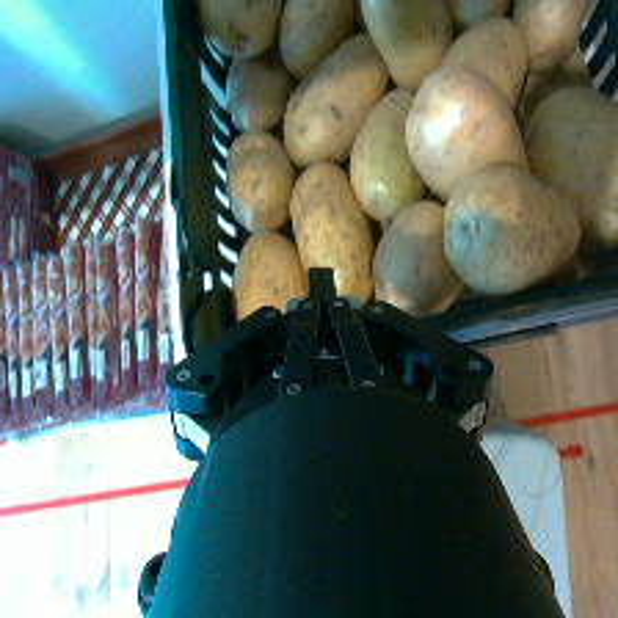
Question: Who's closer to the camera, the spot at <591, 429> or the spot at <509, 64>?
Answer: the spot at <509, 64>

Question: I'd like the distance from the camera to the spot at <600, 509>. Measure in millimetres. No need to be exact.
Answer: 721 mm

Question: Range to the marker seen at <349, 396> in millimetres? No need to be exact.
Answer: marker not visible

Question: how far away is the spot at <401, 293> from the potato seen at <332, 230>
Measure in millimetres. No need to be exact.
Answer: 73 mm

